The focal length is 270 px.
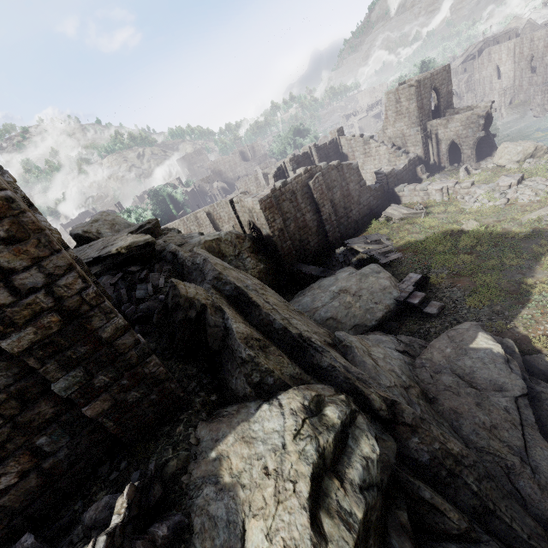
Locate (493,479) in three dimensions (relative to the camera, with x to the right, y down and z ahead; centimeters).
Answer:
(432, 405, 539)

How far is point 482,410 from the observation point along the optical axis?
7.54 metres

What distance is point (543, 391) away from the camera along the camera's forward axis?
788 centimetres

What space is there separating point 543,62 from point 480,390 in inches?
2490

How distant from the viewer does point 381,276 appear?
15477mm

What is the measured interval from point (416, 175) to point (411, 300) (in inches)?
860

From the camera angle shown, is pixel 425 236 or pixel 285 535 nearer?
pixel 285 535

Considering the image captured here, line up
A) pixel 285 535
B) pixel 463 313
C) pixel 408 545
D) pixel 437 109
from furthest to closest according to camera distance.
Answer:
pixel 437 109 → pixel 463 313 → pixel 408 545 → pixel 285 535

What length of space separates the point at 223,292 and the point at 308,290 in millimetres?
8900

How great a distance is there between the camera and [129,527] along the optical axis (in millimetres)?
3633

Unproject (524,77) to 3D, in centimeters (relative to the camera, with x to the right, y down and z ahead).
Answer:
(4359, -3420, 4769)

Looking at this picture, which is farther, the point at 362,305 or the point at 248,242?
the point at 248,242

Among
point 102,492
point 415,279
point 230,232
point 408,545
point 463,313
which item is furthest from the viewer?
point 230,232

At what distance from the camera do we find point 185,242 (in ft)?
59.9

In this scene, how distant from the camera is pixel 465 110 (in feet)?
99.8

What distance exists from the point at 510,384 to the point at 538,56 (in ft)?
209

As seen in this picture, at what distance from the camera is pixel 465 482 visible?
523 centimetres

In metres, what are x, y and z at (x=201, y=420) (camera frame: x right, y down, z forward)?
(-1.46, 2.96, 5.53)

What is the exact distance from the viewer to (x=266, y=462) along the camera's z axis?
4.25m

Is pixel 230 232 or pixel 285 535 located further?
pixel 230 232

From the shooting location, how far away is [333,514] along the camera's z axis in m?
3.62

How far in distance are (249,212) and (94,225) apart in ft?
42.3

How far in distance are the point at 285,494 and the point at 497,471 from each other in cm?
561
